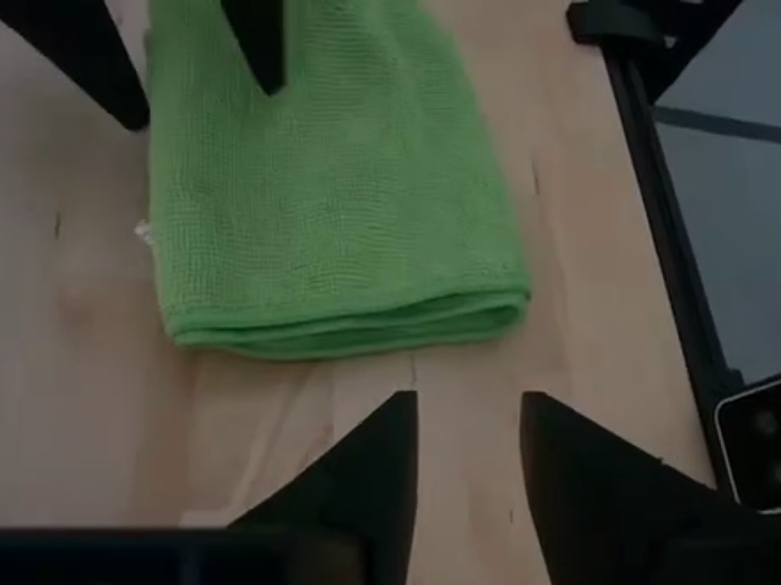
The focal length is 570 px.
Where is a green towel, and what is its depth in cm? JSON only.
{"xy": [338, 239], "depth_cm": 19.5}
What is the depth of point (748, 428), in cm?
20.7
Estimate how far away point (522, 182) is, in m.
0.26
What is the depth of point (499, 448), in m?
0.21
